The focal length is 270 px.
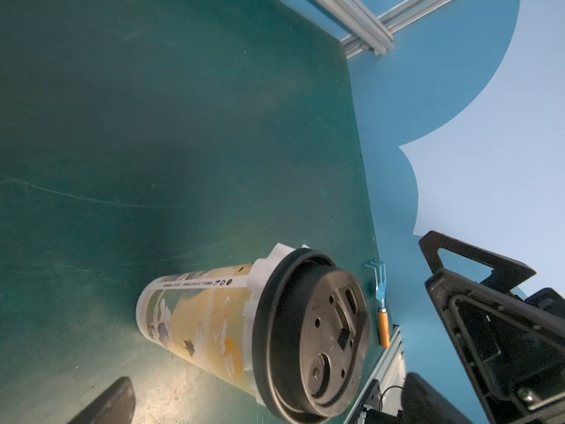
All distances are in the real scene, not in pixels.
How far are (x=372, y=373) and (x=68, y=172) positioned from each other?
636 millimetres

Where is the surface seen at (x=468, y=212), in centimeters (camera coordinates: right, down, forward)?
(38.0, 0.1, 57.1)

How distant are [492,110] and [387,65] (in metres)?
0.22

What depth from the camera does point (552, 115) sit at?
1.573 ft

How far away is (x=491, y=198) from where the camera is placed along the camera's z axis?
21.44 inches

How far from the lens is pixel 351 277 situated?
0.16m

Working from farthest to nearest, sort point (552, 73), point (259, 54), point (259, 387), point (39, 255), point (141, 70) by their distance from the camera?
point (552, 73) > point (259, 54) > point (141, 70) > point (39, 255) > point (259, 387)

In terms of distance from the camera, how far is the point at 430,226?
61.5 cm

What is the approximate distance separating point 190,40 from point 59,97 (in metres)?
0.16

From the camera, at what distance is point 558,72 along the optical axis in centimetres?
46.7

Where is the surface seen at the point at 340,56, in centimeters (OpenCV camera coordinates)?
(12.7, -32.4, 61.3)

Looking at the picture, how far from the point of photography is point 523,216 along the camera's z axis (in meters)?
0.52

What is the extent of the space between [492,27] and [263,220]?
0.52 meters

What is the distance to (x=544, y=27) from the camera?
1.532 ft

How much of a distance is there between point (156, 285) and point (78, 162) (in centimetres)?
11.2

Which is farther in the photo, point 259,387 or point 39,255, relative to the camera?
point 39,255

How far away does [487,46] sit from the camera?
1.671ft

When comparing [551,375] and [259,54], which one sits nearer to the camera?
[551,375]

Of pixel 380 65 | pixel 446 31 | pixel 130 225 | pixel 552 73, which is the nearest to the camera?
pixel 130 225

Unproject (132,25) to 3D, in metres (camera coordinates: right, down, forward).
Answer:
(-0.143, -0.166, 0.253)

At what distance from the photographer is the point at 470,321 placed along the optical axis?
0.565ft

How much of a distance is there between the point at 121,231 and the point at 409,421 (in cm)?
23.4

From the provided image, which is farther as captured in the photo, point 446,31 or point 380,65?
point 380,65
